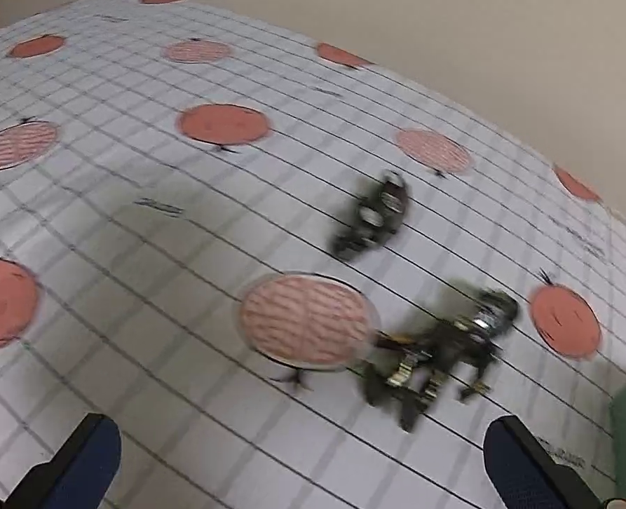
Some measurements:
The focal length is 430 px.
Depth of the spot at pixel x=25, y=412 from the viewer?
Options: 4.0 cm | 29.8 cm | 7.8 cm | 15.2 cm
Answer:
15.2 cm
Depth of the spot at pixel x=239, y=410 from the viewer?
Options: 17.9 cm | 29.3 cm
Answer:
17.9 cm
Depth of the spot at pixel x=462, y=249 from the viewer?
Options: 28.1 cm | 15.5 cm | 51.1 cm
Answer:
28.1 cm
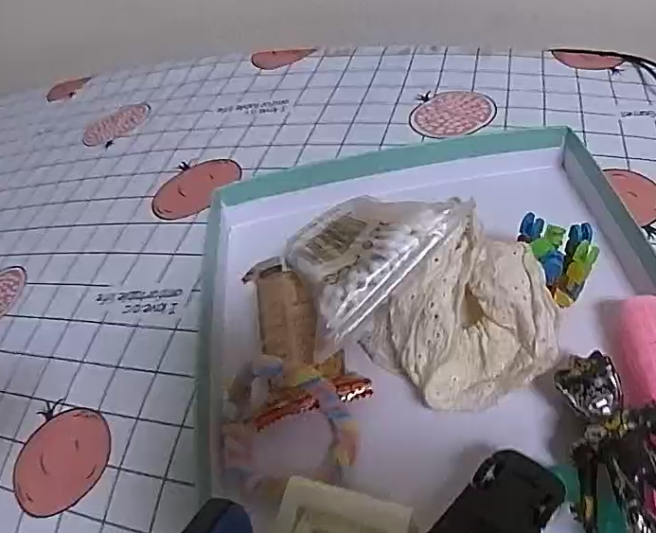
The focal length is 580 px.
Depth of the spot at pixel x=632, y=242 from the viewer?
Options: 16.6 cm | 27.7 cm | 46.4 cm
Answer:
27.7 cm
Depth of the spot at pixel x=44, y=221 from the viewer?
Options: 10.7 cm | 92.3 cm | 22.0 cm | 45.0 cm
Answer:
45.0 cm
Depth of the spot at pixel x=54, y=327 from the viewer?
Options: 35.7 cm | 11.0 cm | 64.4 cm | 19.8 cm
Answer:
35.7 cm
